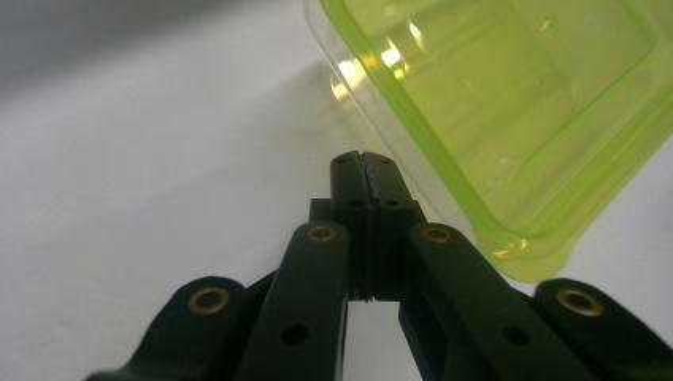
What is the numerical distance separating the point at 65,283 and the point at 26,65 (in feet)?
0.249

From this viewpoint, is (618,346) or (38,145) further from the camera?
(38,145)

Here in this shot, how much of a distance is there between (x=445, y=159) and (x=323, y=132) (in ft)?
0.175

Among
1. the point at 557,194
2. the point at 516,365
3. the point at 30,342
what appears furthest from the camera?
the point at 557,194

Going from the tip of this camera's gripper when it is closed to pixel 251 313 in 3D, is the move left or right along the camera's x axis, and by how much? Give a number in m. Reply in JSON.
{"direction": "left", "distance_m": 0.020}

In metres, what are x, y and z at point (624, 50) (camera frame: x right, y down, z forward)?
(0.188, -0.092, 0.223)

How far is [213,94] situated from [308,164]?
0.151 ft

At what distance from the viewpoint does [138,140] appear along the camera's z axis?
0.122 meters

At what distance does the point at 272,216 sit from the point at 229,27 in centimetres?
8.2

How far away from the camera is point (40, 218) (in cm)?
10.8

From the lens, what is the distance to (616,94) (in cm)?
20.8

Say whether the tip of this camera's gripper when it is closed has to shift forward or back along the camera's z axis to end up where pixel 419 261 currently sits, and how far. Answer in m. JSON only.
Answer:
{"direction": "back", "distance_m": 0.038}

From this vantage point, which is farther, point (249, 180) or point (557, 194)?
point (557, 194)

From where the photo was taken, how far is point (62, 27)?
12.4 centimetres

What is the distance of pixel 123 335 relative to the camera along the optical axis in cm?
10.7

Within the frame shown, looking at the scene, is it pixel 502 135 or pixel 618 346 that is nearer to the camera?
pixel 618 346

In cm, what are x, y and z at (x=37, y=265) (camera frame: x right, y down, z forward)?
(-9.2, 2.3, 10.5)

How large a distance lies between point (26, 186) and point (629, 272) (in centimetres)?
26.4

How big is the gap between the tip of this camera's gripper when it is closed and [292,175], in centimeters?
3.6

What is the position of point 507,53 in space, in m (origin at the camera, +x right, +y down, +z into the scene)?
(0.094, -0.076, 0.189)

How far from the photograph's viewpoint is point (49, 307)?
10.3 cm

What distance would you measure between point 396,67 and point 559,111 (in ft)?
0.332

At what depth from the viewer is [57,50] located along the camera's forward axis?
12.1 cm

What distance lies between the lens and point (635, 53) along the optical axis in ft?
0.739

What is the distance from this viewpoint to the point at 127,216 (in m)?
0.115

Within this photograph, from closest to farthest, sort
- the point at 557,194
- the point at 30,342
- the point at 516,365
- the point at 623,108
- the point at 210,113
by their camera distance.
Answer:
the point at 516,365, the point at 30,342, the point at 210,113, the point at 557,194, the point at 623,108

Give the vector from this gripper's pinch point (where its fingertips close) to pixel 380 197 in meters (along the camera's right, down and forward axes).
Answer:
(0.006, 0.006, -0.022)
